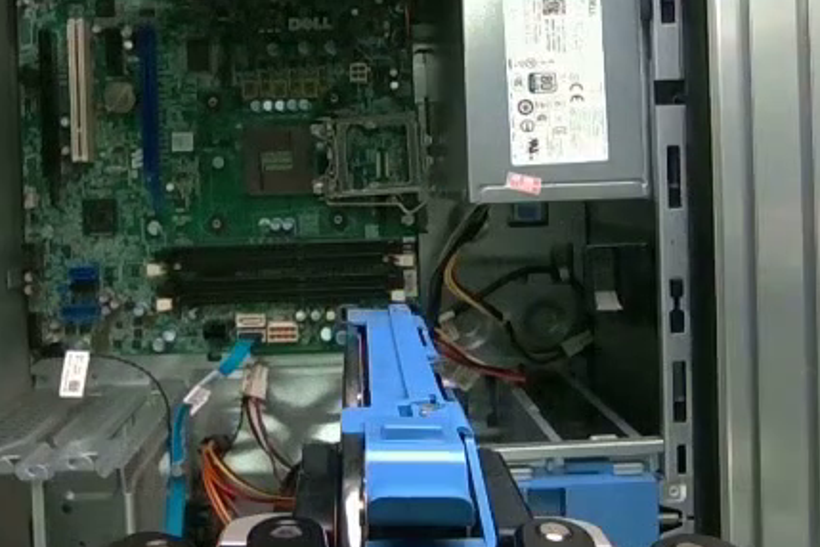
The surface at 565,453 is 16.6 cm above the tabletop.
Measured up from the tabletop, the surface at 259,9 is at 1.8 cm.
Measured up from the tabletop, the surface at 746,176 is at 0.0 cm.
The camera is 48.8 cm above the tabletop.
